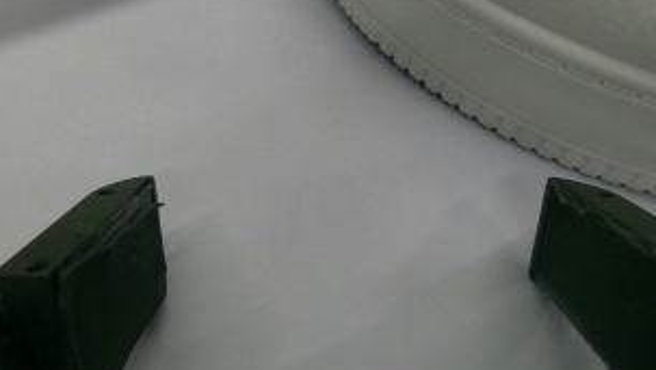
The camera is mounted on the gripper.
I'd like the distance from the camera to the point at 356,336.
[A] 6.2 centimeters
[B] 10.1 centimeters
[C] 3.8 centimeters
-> [B] 10.1 centimeters
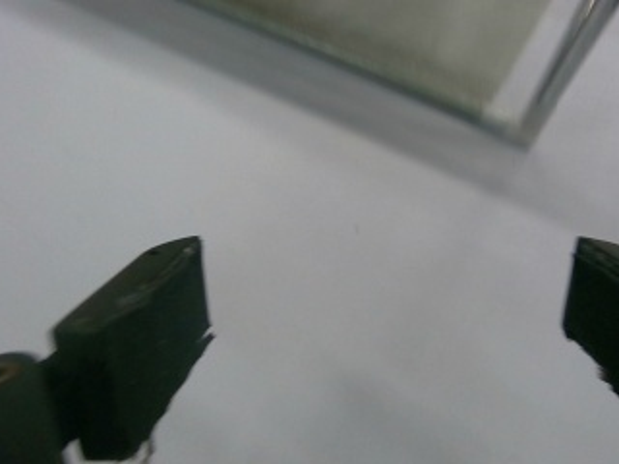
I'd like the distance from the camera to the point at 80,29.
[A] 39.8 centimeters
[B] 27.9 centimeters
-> [B] 27.9 centimeters
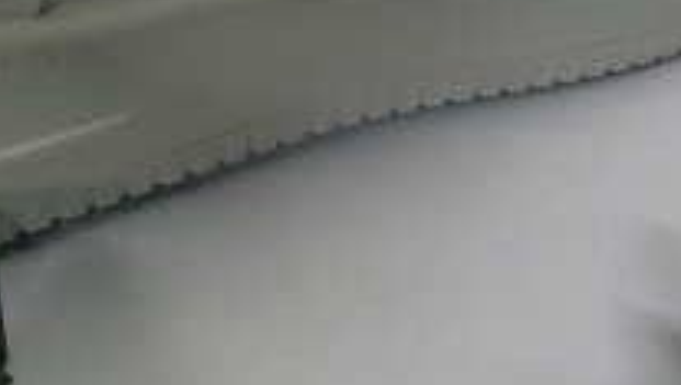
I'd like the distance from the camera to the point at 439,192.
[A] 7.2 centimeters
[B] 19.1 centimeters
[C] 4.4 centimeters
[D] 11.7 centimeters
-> [D] 11.7 centimeters
